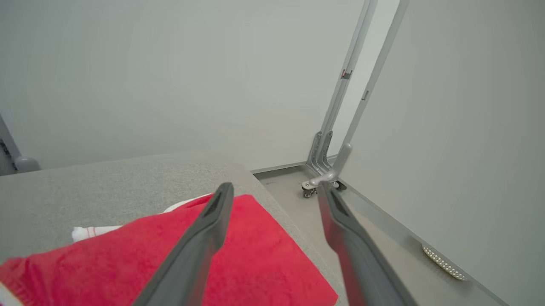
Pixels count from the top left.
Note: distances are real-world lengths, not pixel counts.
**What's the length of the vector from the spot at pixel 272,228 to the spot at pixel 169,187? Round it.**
Roughly 15cm

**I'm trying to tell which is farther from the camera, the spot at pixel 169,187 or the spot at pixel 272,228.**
The spot at pixel 169,187

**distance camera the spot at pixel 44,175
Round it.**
Roughly 25cm

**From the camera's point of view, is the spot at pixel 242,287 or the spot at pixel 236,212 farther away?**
The spot at pixel 236,212

